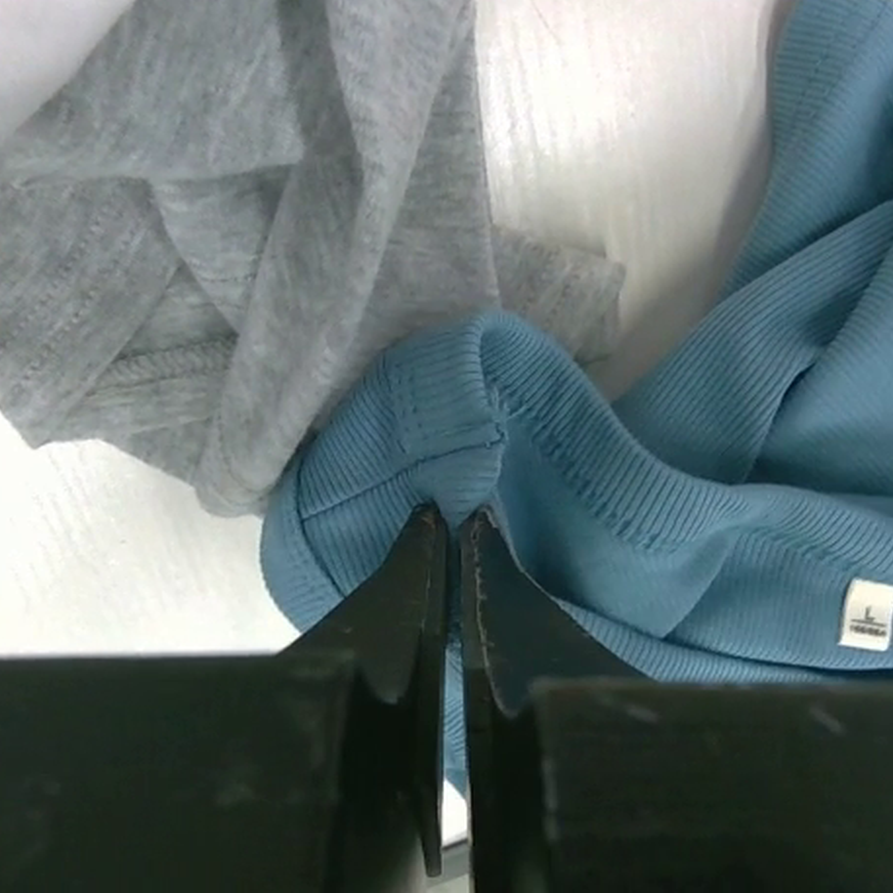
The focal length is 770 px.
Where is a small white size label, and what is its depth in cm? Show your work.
Pixel: (866, 618)
Endpoints: (861, 649), (875, 582)
Size in pixels = sqrt((875 - 861)^2 + (649 - 582)^2) = 68 px
True size: about 1.5 cm
Depth = focal length * true size / size in pixels = 770 * 1.5 / 68 = 17.0 cm
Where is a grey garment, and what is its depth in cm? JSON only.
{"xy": [264, 249], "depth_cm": 13.7}
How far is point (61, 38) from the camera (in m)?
0.08
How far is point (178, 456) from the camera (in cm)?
16.5
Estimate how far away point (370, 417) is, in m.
0.15
